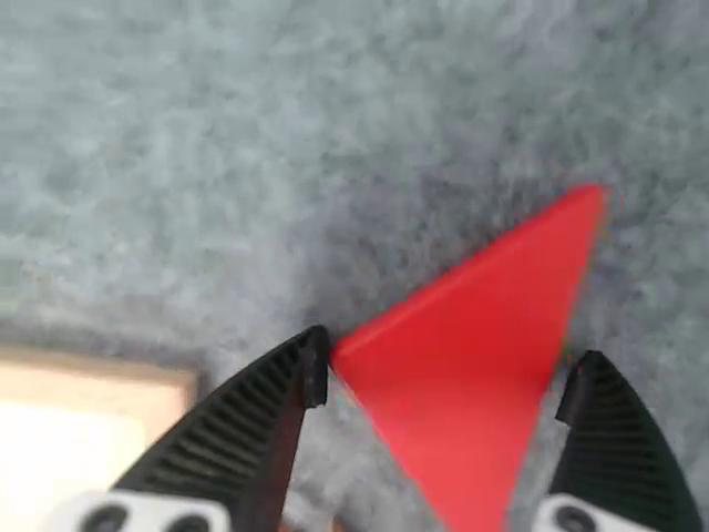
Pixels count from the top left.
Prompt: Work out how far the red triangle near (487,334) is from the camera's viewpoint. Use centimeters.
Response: 11.3 cm.

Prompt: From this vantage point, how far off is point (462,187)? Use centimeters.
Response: 11.0 cm.

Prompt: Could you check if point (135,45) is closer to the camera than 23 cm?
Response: Yep.

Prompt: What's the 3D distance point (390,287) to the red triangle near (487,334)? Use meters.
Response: 0.024 m.

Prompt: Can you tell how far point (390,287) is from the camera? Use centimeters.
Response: 11.6 cm.

